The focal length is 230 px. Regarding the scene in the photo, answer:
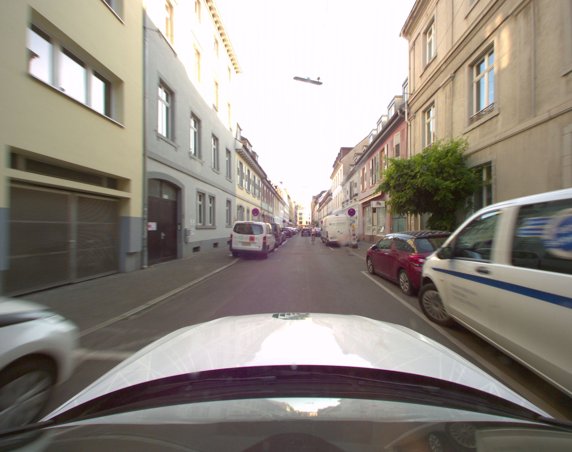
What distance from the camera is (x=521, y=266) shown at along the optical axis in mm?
2027

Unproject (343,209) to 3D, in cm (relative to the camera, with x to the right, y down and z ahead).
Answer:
(857, -235, 3375)

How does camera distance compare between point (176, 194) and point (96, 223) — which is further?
point (176, 194)

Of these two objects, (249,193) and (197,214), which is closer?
(197,214)

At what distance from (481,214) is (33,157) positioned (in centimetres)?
813

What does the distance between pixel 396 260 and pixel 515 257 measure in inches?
147

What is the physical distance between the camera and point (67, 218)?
223 inches

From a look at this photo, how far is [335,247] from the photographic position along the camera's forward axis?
19384mm

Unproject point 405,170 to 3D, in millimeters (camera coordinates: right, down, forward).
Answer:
(4529, -2085, 8615)

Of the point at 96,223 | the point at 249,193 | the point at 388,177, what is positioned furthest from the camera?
the point at 249,193

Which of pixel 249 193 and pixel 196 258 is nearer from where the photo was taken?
pixel 196 258

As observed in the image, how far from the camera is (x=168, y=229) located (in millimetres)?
9992

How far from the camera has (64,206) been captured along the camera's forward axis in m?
5.59

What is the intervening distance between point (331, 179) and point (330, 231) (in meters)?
32.1

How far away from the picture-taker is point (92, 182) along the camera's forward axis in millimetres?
6457

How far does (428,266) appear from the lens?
3863 mm

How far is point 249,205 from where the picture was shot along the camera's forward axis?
77.9ft

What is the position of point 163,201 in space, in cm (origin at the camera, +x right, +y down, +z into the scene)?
(-521, -104, 979)

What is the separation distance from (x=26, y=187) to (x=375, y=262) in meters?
8.89

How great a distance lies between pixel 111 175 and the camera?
21.5ft

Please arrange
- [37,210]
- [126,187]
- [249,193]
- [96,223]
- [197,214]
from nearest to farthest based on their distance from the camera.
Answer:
[37,210] < [96,223] < [126,187] < [197,214] < [249,193]

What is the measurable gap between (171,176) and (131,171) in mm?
2701

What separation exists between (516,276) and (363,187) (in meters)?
22.1
